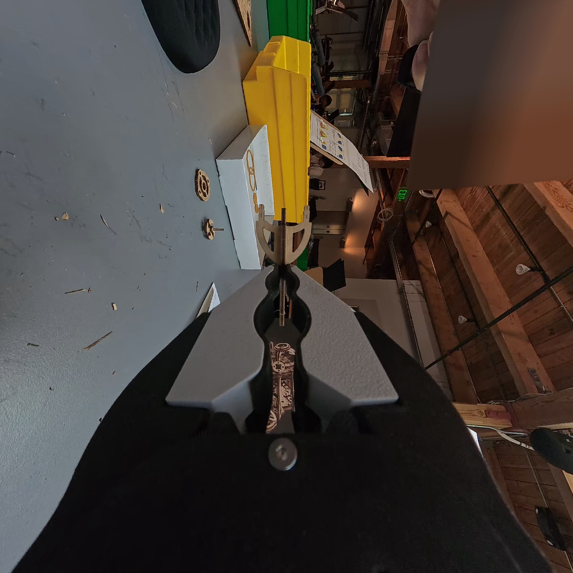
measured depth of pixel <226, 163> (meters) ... 0.281
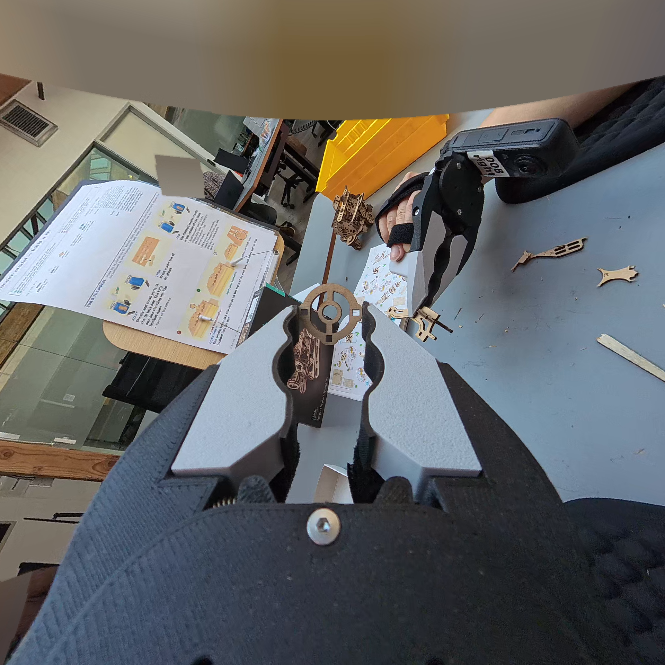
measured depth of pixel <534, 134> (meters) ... 0.213
